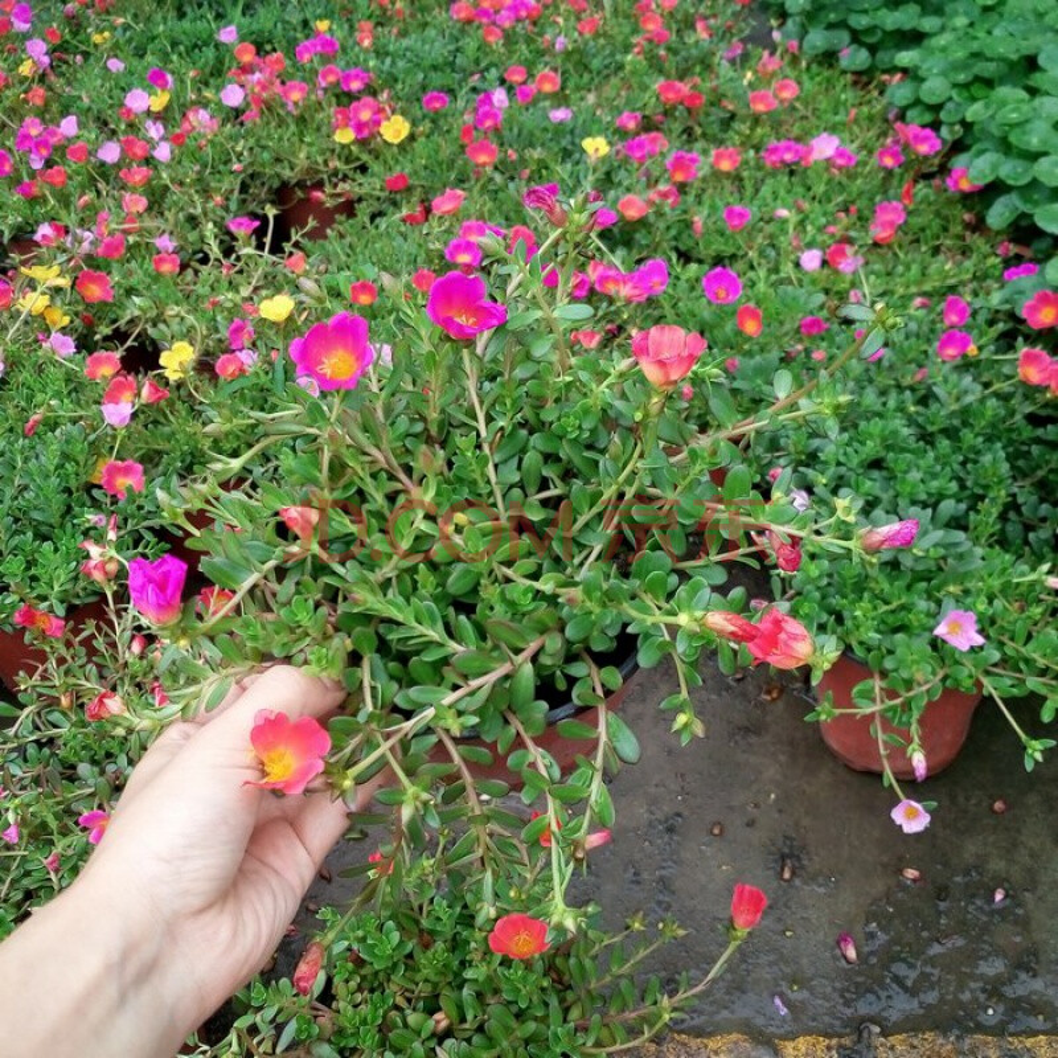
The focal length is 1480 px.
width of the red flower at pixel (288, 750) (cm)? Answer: Around 3.8 centimetres.
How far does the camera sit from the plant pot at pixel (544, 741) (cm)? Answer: Around 83.8 centimetres.
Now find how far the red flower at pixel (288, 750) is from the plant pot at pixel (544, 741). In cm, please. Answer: Around 20.3 centimetres.
